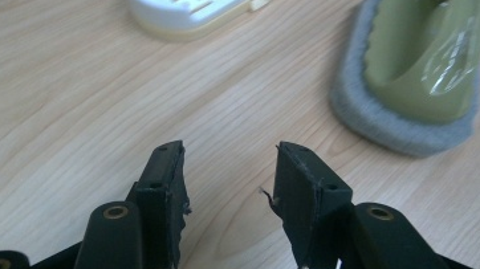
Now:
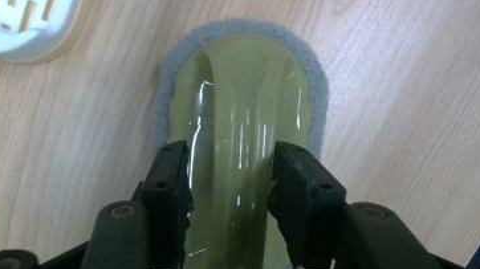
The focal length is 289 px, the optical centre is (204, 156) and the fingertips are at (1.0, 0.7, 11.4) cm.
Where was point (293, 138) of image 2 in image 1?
[350, 121]
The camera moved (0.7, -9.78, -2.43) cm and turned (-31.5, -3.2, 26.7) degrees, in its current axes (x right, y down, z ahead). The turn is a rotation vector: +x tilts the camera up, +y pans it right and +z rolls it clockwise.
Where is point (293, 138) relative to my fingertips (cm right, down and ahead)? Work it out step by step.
Same point in image 1: (350, 121)
Lens distortion: small
Without the rotation = (350, 121) rotated by (31.5, 3.2, -26.7) degrees = (338, -177)
Disparity in y = -177 - 138 = -315 px
Pixels from centre = -177 - 156 = -333 px
Depth = (focal length * move down - pixels from centre * move ahead) / disparity = (289 * (-9.78) - (-333) * (-2.43)) / (-315) = (-2826.42 - 809.19) / (-315) = -3635.61 / (-315) = 11.5 cm
Right of the camera = (x - centre x) * depth / focal length = (293 - 204) * 11.5 / 289 = 3.5 cm
Down from the camera = (y - centre y) * depth / focal length = (138 - 156) * 11.5 / 289 = -0.7 cm
Offset = (right, down, depth) - fingertips = (3.5, -0.7, 11.5) - (1.0, 0.7, 11.4) = (2.5, -1.4, 0.1) cm
If I closed now, would that point be between the fingertips? maybe
